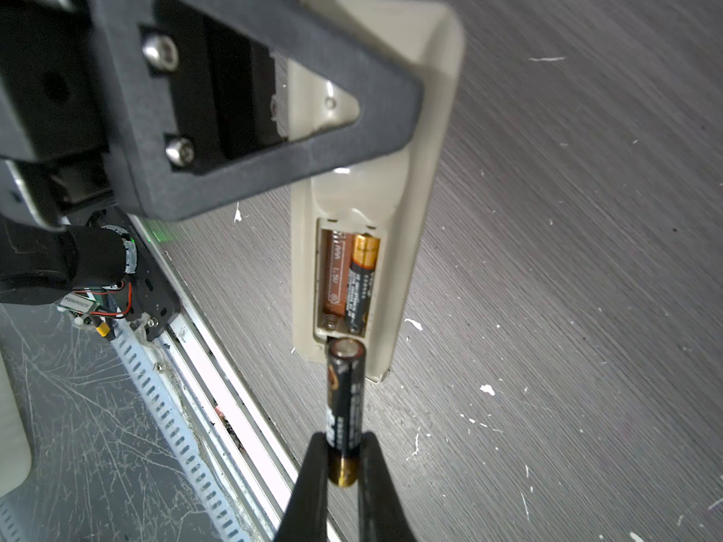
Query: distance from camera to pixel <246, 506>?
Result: The camera is 313 millimetres from pixel <246, 506>.
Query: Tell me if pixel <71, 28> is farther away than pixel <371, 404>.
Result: Nope
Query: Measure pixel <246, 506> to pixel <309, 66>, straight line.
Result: About 387 millimetres.
